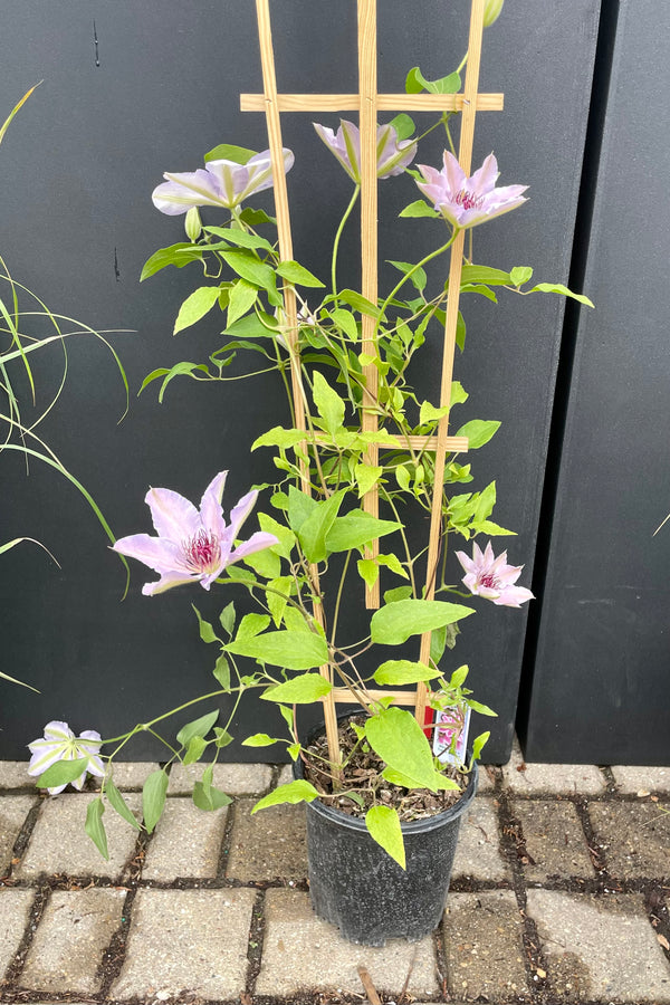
- the pot rim len: 0.2 metres
- the black plastic nursery pot_width: 0.2 metres
- camera depth of the gray paving brick located at 332,956: 1.6 metres
